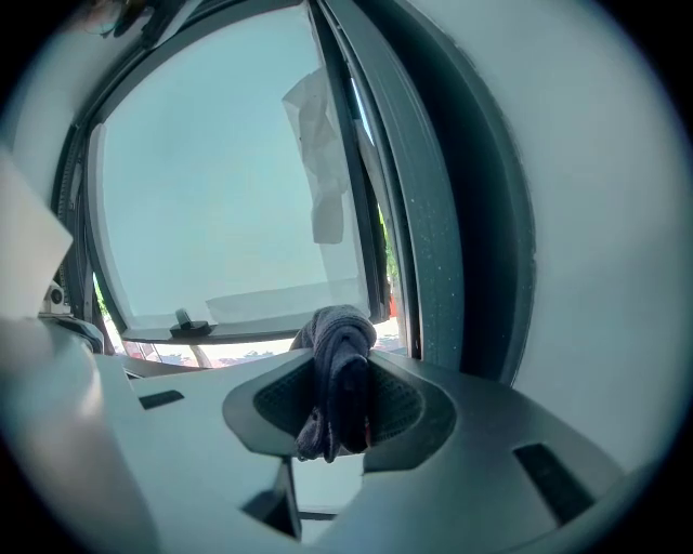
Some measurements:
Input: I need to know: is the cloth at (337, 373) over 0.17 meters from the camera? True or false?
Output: false
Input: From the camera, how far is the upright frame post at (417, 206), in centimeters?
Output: 7.5
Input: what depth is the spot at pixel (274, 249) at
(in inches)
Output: 10.3
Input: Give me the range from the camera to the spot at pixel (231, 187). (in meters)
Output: 0.227
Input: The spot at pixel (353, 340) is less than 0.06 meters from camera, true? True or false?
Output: false
